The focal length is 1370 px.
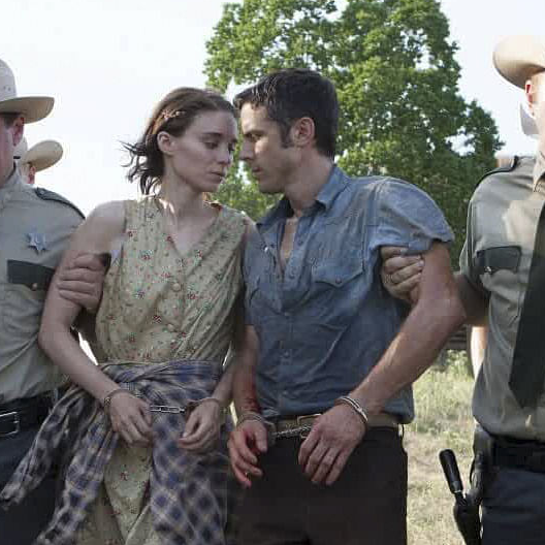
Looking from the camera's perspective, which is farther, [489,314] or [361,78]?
[361,78]

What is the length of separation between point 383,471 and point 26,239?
158 cm

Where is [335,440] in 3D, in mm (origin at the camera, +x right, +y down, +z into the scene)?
(191, 503, 4090)

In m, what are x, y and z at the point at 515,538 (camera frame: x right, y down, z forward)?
(0.73, 0.80, 4.10)

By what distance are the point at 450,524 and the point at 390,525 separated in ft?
16.7

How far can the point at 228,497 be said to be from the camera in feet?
15.2

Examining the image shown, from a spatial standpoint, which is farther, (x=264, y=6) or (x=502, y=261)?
(x=264, y=6)

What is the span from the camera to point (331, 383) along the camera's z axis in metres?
4.30

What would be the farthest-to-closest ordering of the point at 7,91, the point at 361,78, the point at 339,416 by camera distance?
the point at 361,78 → the point at 7,91 → the point at 339,416

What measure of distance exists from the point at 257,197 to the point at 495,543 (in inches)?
1159

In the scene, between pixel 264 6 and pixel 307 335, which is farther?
pixel 264 6

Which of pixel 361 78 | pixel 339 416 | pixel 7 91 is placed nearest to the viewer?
pixel 339 416

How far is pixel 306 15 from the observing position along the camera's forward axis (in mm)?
33375

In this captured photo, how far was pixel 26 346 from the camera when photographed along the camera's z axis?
4.83 metres

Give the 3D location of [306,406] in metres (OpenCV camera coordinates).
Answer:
(0.11, 0.42, 4.32)

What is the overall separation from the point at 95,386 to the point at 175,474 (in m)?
0.39

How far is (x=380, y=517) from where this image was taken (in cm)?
420

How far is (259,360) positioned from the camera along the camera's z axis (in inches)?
176

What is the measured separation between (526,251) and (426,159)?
1098 inches

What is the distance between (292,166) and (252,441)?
2.96 ft

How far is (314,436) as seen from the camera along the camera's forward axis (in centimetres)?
410

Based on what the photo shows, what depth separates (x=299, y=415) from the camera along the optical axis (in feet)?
14.2

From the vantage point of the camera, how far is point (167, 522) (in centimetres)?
436
